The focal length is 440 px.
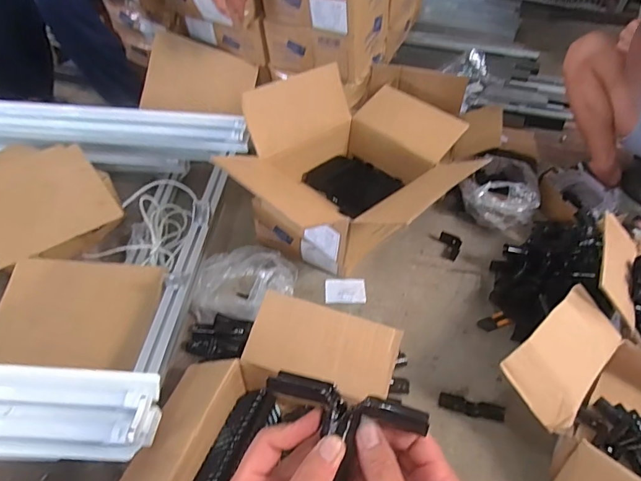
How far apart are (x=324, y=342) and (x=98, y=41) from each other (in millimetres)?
1190

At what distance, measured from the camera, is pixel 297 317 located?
2.612ft

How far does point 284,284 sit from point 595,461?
630mm

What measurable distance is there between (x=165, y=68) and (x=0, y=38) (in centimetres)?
56.5

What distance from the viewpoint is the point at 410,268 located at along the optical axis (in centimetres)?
110.7

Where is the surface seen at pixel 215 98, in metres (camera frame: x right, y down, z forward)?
(-0.336, -0.459, 1.461)

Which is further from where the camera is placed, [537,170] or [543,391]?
[537,170]

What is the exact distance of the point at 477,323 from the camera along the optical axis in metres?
0.99

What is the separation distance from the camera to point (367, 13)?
1219mm

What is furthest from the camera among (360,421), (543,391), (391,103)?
(391,103)

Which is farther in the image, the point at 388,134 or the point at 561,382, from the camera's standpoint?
the point at 388,134

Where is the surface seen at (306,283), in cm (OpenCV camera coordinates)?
(-3.2, 10.3, 106.0)

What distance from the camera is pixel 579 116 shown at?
128.2 cm

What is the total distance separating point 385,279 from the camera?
108.6cm

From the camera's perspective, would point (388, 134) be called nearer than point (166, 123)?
Yes

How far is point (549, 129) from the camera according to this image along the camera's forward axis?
1626 mm

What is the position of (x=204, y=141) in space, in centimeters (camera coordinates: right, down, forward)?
(-30.3, -26.3, 119.4)

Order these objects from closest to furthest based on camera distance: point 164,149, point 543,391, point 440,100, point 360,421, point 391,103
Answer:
1. point 360,421
2. point 543,391
3. point 391,103
4. point 164,149
5. point 440,100

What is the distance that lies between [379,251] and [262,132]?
420mm

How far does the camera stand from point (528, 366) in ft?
2.43

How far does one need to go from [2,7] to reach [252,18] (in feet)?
2.61

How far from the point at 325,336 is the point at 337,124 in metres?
0.58

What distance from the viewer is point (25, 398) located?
0.71 metres
